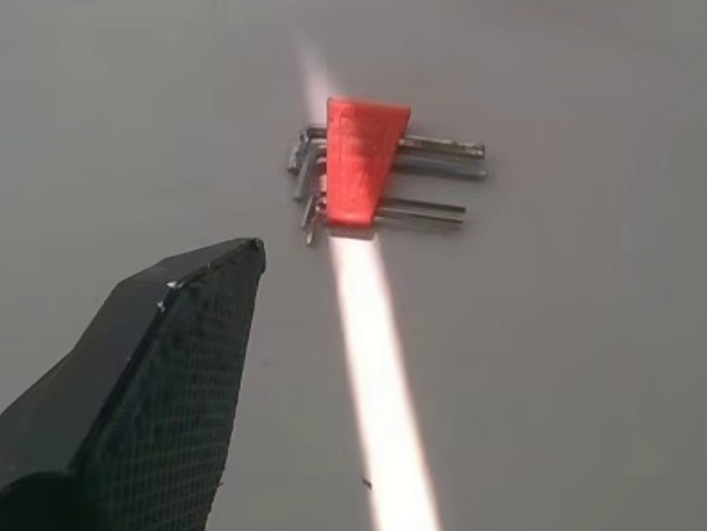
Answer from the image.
Q1. Is the spot at pixel (185, 366) farther from the camera than the hex key holder at (361, 156), or is it the other way around?
A1. The hex key holder at (361, 156)

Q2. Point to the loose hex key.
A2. Not in view

